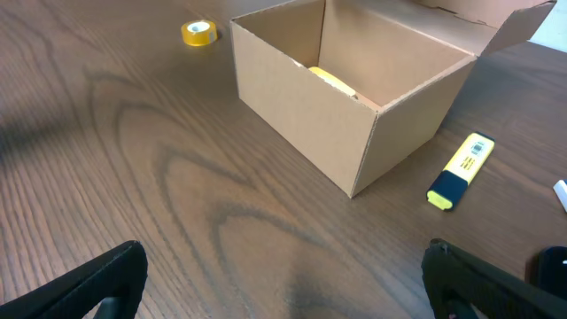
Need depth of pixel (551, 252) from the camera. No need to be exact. 215mm
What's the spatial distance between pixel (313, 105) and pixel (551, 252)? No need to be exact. 214mm
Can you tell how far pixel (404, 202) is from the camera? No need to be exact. 262mm
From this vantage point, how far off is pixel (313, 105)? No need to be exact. 248mm
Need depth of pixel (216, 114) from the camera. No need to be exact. 344mm
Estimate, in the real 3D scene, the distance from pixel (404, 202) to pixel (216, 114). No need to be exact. 226mm
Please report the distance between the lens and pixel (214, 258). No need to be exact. 226mm
